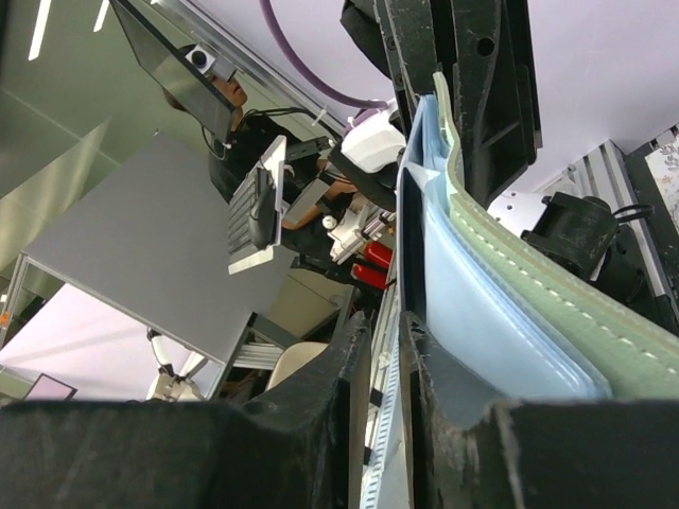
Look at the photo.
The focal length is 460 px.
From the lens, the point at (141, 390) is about 9.9 feet away.
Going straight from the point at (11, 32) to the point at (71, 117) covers 1.6 feet.
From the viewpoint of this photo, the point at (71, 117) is 9.7 feet away.
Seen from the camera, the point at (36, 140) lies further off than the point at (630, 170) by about 8.3 feet.
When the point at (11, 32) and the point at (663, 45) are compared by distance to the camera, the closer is the point at (663, 45).
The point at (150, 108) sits 9.2 feet from the camera.
